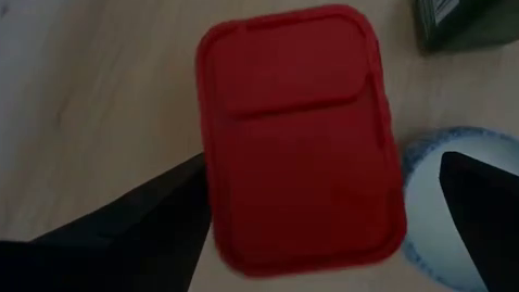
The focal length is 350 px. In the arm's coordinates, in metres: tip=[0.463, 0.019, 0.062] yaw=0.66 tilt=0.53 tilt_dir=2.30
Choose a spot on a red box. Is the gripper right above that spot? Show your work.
Red box: pixel (296, 132)
Going straight down, the gripper lands at: (331, 169)
Gap right in the picture ≈ -0.009 m
Gap up in the picture ≈ 0.008 m
Picture right, in the arm's axes = (cos(yaw), sin(yaw)) = (cos(0.66), sin(0.66)) = (0.790, 0.613)
Picture up, in the arm's axes = (-sin(yaw), cos(yaw)) = (-0.613, 0.790)
Move = gap right × picture right + gap up × picture up = -0.009 × (0.790, 0.613) + 0.008 × (-0.613, 0.790) = (-0.012, 0.001) m
Goal = tip + move = (0.463, 0.019) + (-0.012, 0.001) = (0.451, 0.020) m
Length of the move = √((-0.012)² + 0.001²) = 0.012 m
Lined up (within 0.02 m)? 0.012 < 0.02, so yes
